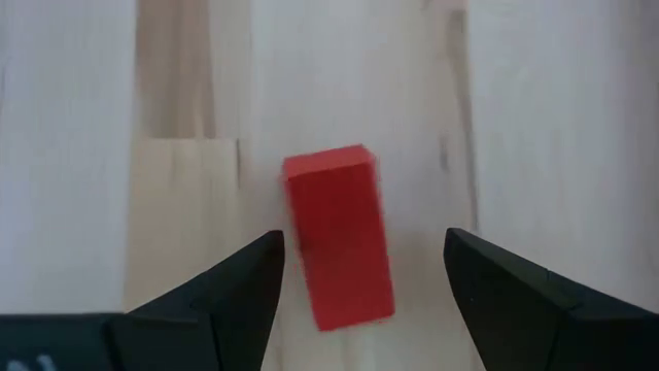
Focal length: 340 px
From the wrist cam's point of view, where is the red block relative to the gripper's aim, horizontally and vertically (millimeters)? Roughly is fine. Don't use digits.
nine millimetres to the left, then seven millimetres up
